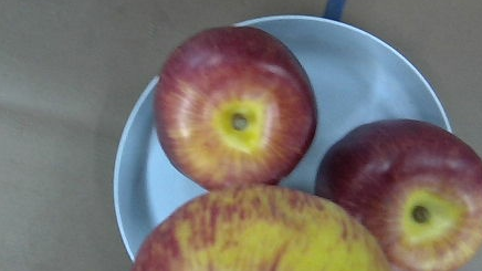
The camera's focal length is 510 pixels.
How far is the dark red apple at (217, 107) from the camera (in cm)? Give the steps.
Actual size ≈ 7.0 cm
Endpoints: (155, 113), (314, 99)
Size in pixels = √((314 - 155)² + (113 - 99)²) = 160 px
Distance from the camera = focal length × actual size / size in pixels = 510 × 7.0 / 160 = 22.3 cm
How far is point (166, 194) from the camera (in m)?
0.291
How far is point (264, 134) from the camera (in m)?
0.219
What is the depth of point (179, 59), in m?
0.221
